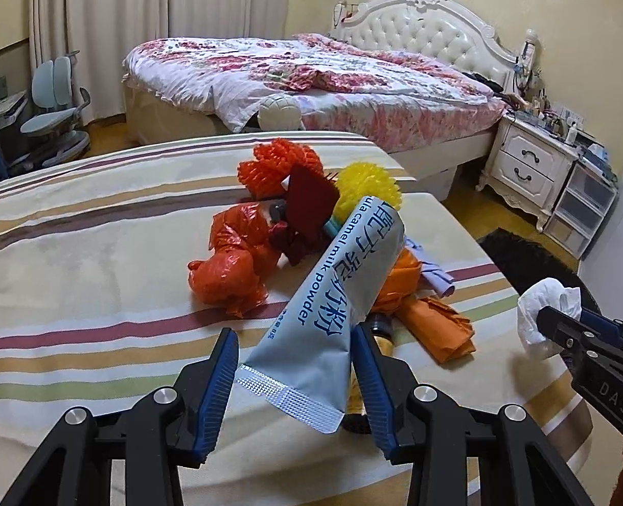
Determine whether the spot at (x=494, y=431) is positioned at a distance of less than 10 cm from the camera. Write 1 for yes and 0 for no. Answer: 1
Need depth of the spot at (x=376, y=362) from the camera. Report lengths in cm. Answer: Around 9.2 cm.
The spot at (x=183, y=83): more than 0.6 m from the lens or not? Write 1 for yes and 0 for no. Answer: 1
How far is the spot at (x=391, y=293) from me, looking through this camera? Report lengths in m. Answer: That's 0.183 m.
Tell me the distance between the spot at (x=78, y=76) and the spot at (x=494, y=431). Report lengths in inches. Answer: Best guess: 115.1 in.
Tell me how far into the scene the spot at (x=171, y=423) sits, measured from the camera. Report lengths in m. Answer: The spot at (x=171, y=423) sits about 0.065 m away.
